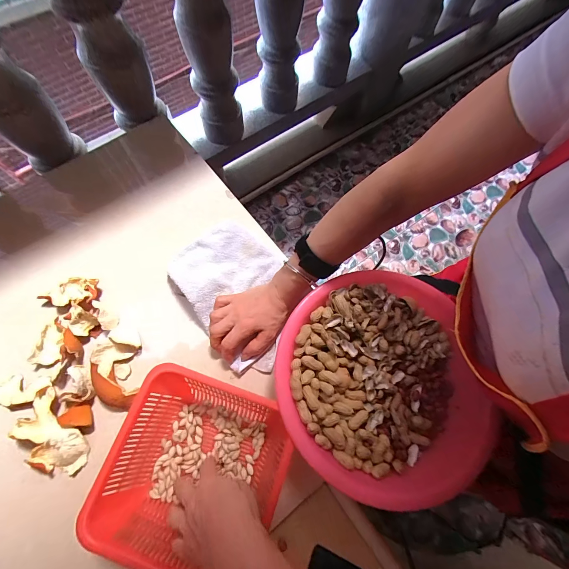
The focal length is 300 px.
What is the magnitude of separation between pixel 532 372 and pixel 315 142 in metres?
1.09

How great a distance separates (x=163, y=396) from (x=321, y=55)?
3.270 ft

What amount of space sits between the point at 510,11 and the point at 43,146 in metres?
1.82

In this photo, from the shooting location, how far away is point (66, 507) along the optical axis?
0.37m

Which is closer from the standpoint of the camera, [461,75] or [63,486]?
[63,486]

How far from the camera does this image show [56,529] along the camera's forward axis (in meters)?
0.36

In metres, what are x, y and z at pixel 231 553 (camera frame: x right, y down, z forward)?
(-0.042, 0.213, 0.234)

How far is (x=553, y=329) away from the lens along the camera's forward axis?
18.6 cm

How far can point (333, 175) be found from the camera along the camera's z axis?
105.6 centimetres

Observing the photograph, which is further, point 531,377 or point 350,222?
point 350,222

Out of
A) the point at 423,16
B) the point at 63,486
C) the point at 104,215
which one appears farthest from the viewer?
the point at 423,16

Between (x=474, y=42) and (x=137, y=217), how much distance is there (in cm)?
156.9

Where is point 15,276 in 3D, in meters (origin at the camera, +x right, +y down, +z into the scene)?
(-0.443, -0.014, 0.486)

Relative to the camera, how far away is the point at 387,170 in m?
0.29

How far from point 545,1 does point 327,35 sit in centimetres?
133.8

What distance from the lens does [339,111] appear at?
103.7 cm

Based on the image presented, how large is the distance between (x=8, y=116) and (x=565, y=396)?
0.76 meters

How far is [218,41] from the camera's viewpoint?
60.2 centimetres

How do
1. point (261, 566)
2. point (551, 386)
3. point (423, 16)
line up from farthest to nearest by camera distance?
point (423, 16) → point (261, 566) → point (551, 386)

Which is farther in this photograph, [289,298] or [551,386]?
[289,298]

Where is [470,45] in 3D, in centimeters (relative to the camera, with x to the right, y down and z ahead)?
(78.4, -100.7, 124.5)

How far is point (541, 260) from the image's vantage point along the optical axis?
19.9cm

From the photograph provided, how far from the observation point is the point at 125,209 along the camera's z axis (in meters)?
0.52
